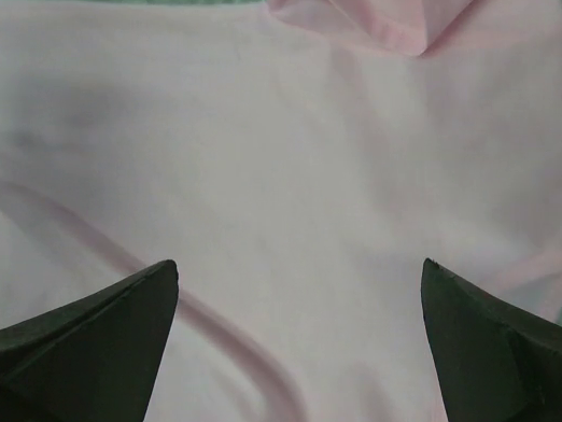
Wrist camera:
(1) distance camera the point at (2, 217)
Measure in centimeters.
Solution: 40.3 centimeters from the camera.
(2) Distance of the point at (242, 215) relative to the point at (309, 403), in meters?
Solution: That's roughly 0.144 meters.
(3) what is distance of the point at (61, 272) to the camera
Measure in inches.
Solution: It's roughly 15.0 inches from the lens.
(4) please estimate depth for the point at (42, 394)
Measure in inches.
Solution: Around 3.1 inches.
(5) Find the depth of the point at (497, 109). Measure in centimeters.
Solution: About 24.9 centimeters.
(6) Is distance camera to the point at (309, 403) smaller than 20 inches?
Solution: yes
